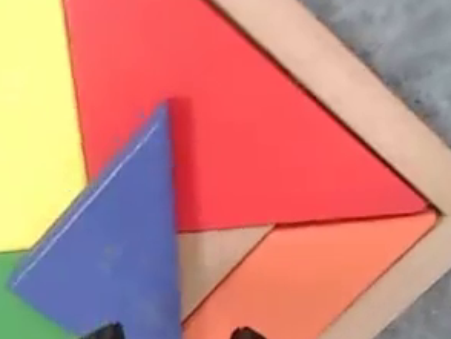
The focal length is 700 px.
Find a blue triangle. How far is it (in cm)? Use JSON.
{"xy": [102, 267], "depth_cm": 14.8}
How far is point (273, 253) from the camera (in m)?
0.153
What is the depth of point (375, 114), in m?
0.140
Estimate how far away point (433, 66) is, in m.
0.142
